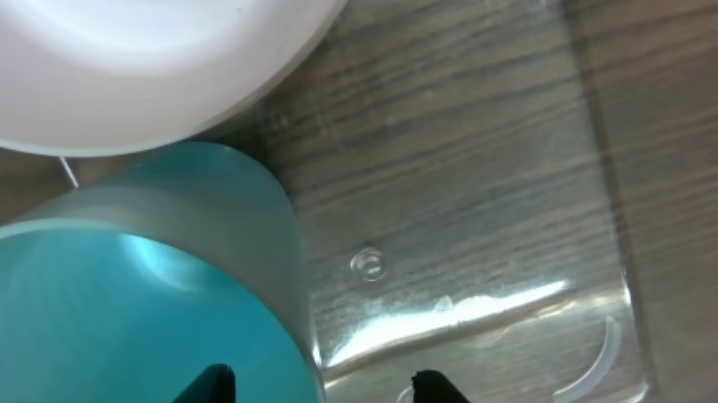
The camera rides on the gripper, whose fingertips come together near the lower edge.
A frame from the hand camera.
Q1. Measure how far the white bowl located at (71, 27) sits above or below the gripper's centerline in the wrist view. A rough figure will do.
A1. up by 0.05 m

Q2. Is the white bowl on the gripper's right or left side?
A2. left

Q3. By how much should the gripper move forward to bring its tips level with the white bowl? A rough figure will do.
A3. around 0.07 m

